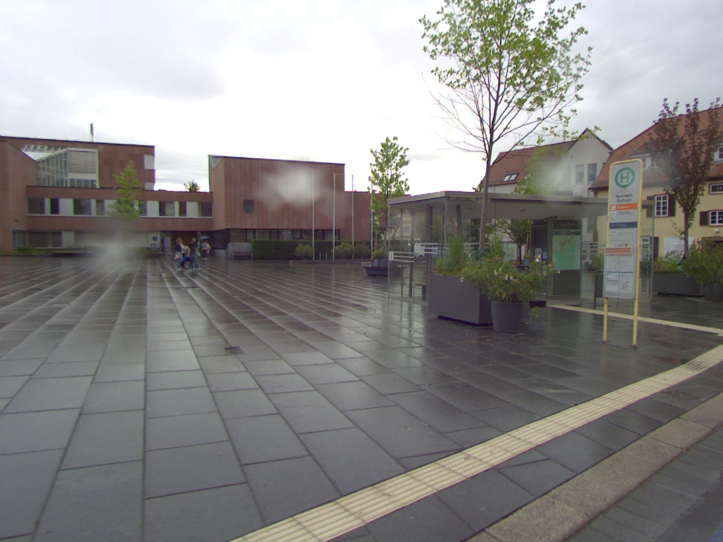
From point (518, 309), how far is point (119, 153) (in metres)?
63.2

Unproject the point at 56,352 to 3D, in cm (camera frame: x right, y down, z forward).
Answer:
(-390, 100, 628)

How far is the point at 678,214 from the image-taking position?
116 ft

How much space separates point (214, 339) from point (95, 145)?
62460mm

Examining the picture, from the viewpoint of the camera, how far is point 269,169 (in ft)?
158

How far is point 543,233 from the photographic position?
15262mm

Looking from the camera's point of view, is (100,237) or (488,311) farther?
(100,237)

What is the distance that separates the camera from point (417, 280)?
1435cm

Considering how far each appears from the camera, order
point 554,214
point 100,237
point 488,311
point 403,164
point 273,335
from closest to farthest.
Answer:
1. point 273,335
2. point 488,311
3. point 554,214
4. point 403,164
5. point 100,237

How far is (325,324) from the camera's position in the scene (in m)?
8.99

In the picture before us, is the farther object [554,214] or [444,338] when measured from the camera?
[554,214]

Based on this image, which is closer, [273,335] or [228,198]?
[273,335]

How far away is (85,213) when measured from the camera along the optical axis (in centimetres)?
5018

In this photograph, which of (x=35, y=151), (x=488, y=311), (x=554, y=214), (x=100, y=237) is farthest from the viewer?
(x=35, y=151)

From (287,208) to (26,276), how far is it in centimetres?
2655

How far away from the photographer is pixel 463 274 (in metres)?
9.29

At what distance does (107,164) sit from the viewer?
6032 cm

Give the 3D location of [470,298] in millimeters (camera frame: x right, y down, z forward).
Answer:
(2140, 529, 9668)

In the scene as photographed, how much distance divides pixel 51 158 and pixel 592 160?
219 feet

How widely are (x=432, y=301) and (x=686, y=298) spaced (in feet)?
36.3

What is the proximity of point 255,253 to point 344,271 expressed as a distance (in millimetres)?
8449

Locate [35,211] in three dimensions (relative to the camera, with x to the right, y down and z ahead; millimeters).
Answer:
(-32394, -5739, 48669)

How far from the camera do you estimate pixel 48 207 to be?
160ft
